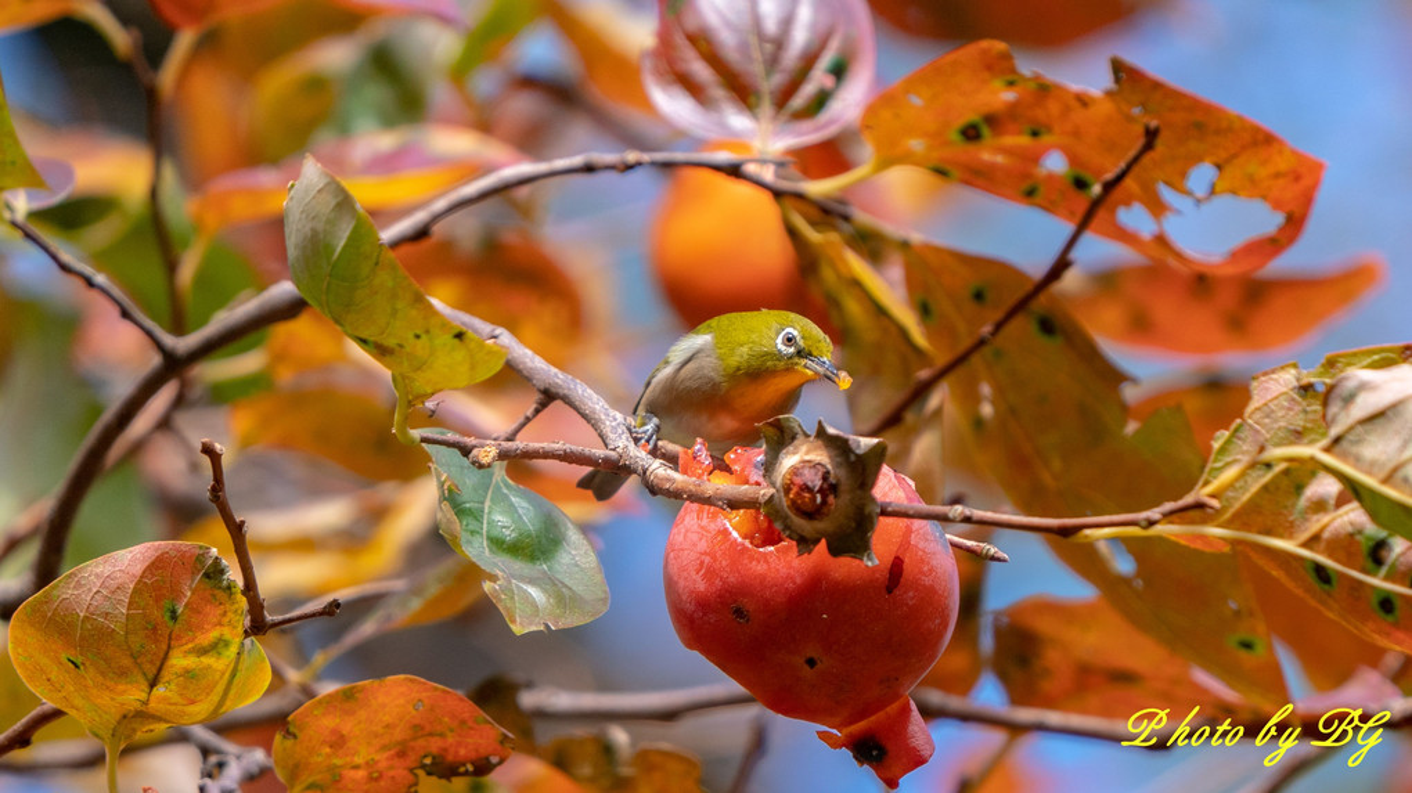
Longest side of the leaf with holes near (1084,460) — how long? 170 millimeters.
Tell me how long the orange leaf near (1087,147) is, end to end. 128 millimeters.
